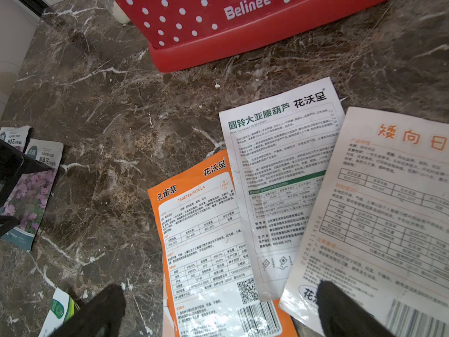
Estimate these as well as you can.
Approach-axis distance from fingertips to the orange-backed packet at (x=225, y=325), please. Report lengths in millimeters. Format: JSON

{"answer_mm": 40}

